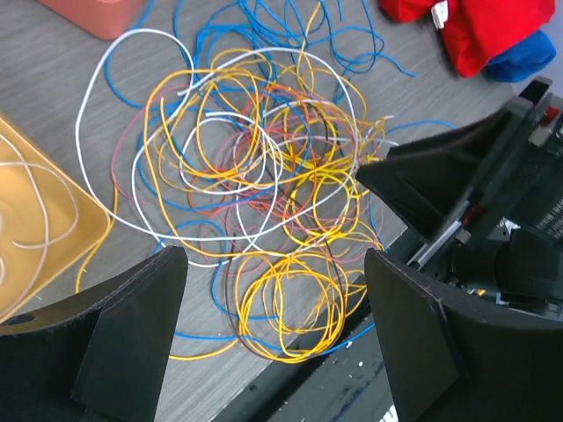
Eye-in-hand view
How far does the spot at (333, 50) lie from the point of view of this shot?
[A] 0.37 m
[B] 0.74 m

A

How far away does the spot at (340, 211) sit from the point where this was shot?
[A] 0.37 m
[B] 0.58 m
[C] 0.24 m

A

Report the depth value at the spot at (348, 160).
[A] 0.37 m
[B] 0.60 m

A

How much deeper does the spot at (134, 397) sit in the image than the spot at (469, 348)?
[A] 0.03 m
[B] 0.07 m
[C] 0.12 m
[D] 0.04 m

A

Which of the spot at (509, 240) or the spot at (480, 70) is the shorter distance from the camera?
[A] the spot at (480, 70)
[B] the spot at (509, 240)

B

